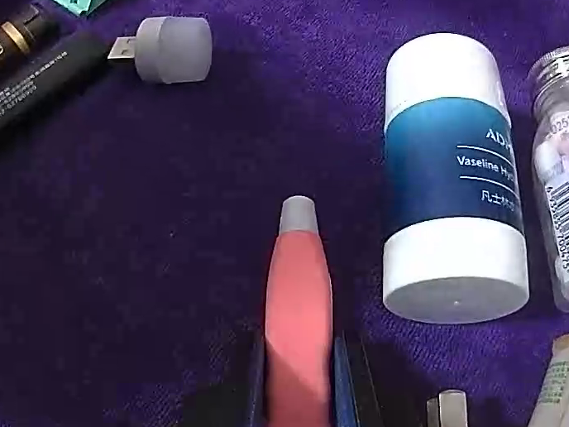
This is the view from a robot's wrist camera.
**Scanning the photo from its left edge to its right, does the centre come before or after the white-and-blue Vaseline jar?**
Before

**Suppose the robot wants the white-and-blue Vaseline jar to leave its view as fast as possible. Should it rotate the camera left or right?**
Left

